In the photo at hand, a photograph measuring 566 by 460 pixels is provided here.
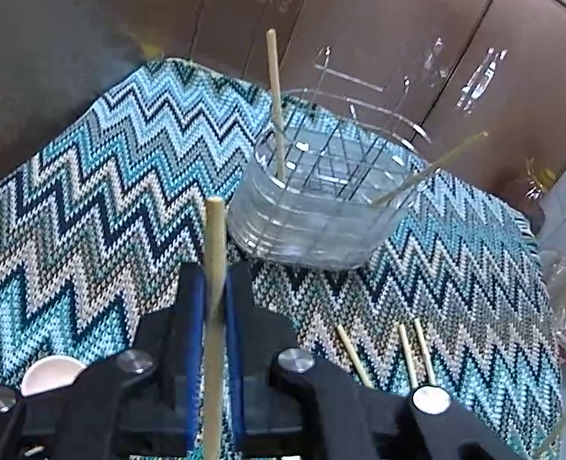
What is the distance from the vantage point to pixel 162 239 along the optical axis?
1.183 feet

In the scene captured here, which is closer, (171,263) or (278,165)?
(278,165)

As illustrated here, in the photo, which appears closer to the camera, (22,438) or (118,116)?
(22,438)

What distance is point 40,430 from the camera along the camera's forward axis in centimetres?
6.4

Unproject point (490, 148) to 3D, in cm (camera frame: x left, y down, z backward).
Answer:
(-59.4, -20.7, -113.9)

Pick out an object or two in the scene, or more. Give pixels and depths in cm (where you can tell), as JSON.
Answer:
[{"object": "wooden chopstick", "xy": [213, 243], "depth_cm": 12.3}, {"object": "wire rack", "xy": [323, 200]}]

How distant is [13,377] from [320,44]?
112.4 centimetres

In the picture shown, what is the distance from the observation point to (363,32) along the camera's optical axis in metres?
1.077

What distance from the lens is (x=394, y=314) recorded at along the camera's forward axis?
1.310 ft

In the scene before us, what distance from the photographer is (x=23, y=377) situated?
0.227 meters

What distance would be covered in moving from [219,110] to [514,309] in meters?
0.422

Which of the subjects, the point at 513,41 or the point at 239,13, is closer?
the point at 239,13

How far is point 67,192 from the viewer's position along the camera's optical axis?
35.1 centimetres

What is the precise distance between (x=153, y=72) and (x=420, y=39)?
80.2 cm

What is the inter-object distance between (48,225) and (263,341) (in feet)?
0.972

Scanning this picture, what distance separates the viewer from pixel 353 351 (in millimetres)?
353

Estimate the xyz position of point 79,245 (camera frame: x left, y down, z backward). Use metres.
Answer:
(0.160, 0.016, -0.324)

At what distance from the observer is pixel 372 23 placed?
1.049m
